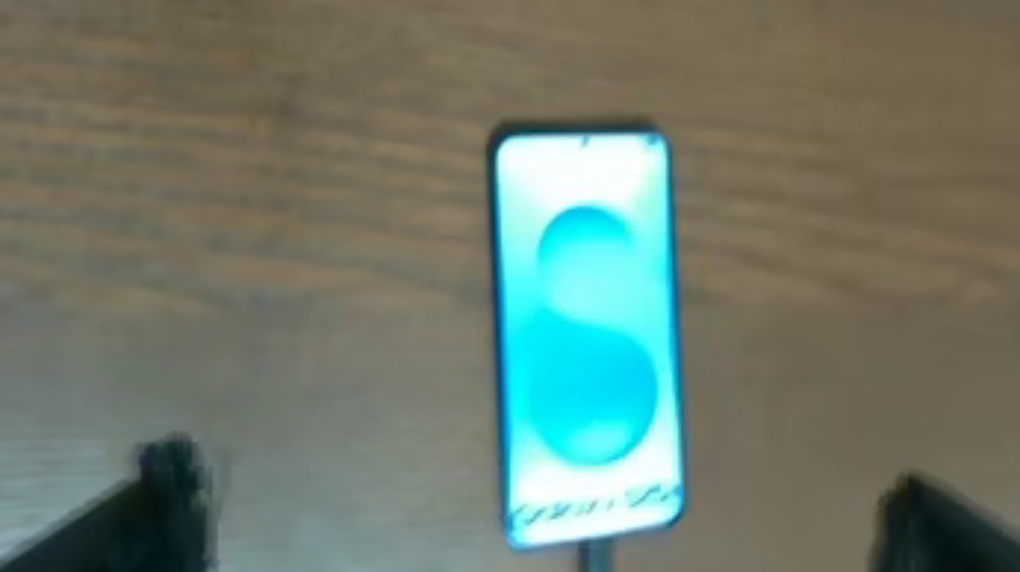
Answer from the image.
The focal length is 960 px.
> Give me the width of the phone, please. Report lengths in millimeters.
73
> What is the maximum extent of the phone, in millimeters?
159
